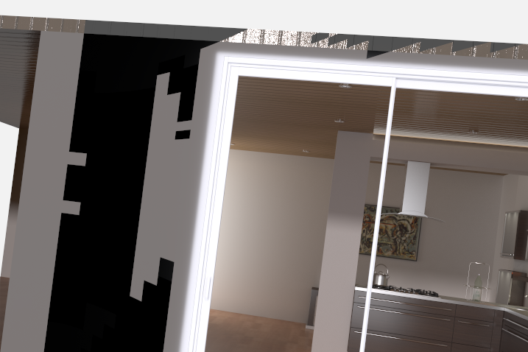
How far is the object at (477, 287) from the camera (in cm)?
760.0
